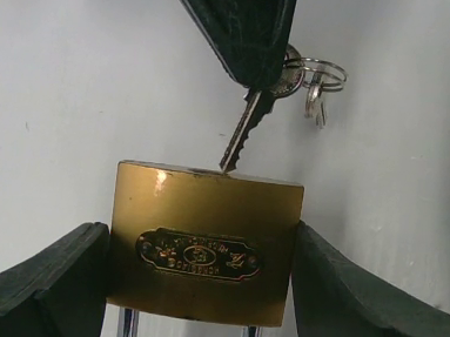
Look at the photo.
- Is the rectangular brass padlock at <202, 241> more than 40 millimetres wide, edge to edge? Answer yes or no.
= yes
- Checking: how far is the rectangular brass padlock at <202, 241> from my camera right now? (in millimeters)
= 136
